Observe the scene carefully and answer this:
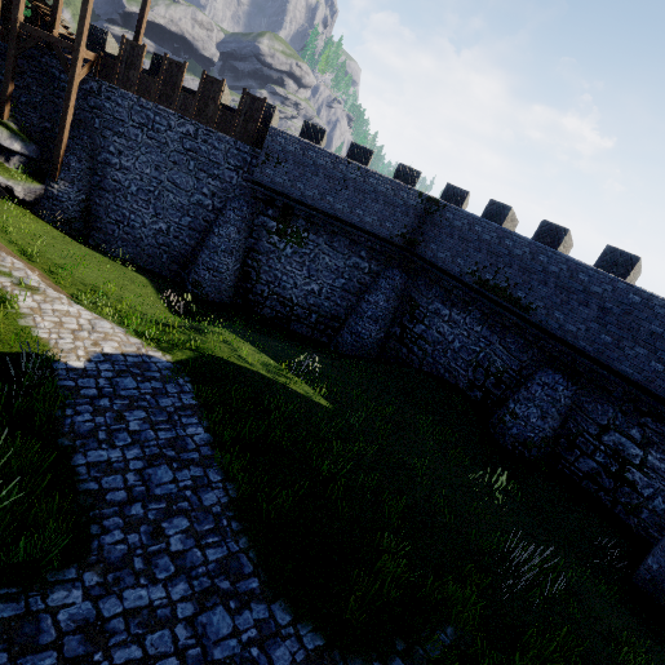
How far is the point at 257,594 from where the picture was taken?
679cm

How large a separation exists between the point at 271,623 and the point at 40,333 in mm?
8214

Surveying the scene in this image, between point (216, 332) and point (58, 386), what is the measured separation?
22.0 ft

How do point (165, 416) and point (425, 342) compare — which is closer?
point (165, 416)

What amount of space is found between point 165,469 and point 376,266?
47.6 ft

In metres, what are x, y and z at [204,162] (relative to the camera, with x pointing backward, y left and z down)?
(-19.42, 6.17, -8.32)

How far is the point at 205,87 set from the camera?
18161 mm

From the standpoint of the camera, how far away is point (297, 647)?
6380mm

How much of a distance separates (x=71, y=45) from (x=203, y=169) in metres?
7.30

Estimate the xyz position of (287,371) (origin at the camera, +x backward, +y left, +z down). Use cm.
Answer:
(-1409, 151, 124)

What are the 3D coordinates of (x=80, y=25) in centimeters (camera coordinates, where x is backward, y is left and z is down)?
(-1680, 1082, -1326)

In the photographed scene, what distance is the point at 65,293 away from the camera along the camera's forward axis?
41.0 feet

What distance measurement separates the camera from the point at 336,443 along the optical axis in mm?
10942

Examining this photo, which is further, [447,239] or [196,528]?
[447,239]

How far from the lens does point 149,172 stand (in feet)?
65.4

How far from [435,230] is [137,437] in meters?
14.5

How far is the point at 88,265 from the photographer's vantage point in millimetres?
17505

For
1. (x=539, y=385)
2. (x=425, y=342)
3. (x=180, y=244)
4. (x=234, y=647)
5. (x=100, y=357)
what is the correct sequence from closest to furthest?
(x=234, y=647), (x=100, y=357), (x=539, y=385), (x=425, y=342), (x=180, y=244)

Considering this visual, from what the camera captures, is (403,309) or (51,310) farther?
(403,309)

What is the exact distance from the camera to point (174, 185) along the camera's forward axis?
1999cm

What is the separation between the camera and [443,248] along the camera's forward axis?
703 inches

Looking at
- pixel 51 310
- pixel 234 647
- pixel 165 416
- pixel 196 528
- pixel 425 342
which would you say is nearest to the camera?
pixel 234 647

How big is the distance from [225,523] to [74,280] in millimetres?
11588
